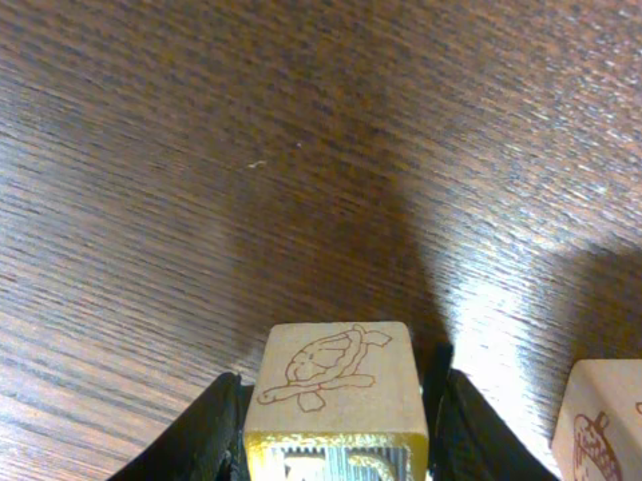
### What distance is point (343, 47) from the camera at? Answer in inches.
about 2.9 inches

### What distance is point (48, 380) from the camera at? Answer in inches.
about 4.3 inches

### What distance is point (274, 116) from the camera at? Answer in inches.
about 3.1 inches

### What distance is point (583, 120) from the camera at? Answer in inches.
about 3.0 inches

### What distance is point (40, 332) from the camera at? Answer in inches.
about 4.0 inches

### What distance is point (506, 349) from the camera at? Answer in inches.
about 3.8 inches

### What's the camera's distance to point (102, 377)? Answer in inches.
about 4.2 inches

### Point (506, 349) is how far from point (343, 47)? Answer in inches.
about 2.8 inches

